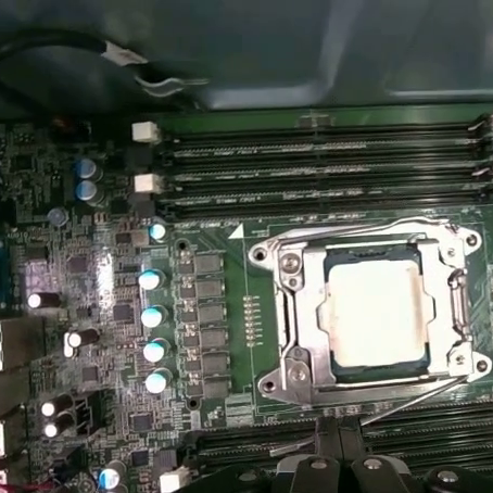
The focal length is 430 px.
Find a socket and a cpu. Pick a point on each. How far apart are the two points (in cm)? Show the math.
Socket: pixel (289, 316), depth: about 18.2 cm
Cpu: pixel (376, 311), depth: about 18.1 cm
Gap across the image: about 3.7 cm
Depth gap = 18.2 - 18.1 = 0.1 cm
Distance = sqrt(gap across the image^2 + depth gap^2) = sqrt(3.7^2 + 0.1^2) = 3.7 cm
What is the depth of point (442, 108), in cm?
19.3
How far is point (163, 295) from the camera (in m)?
0.181
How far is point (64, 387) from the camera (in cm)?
17.6
